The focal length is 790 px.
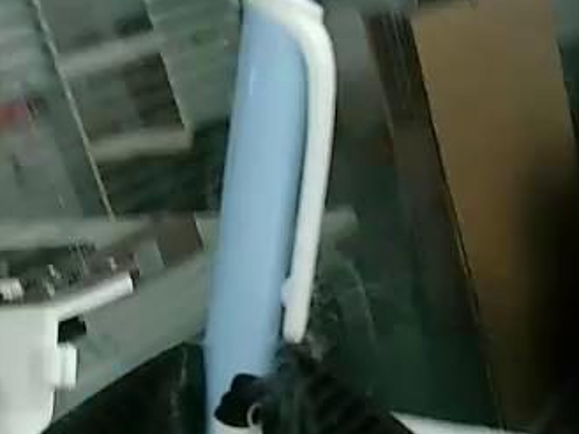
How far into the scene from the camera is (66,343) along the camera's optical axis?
0.748ft

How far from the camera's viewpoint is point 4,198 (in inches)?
32.70

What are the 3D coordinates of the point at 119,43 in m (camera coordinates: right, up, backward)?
(-0.200, 0.204, -0.942)

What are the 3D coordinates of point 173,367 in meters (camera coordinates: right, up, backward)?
(-0.018, -0.024, -0.124)

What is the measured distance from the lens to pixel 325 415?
11.3cm

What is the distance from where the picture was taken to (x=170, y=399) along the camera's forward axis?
117 mm

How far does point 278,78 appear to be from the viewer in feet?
0.43

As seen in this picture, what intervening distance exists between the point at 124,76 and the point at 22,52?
0.442 feet

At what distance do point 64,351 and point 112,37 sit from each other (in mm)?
767

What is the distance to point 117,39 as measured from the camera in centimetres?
94.2

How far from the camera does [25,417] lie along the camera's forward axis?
0.727ft

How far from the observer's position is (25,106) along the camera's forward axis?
33.49 inches

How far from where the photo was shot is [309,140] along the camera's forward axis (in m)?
0.13

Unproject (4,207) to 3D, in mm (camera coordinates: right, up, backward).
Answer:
(-299, 10, -830)
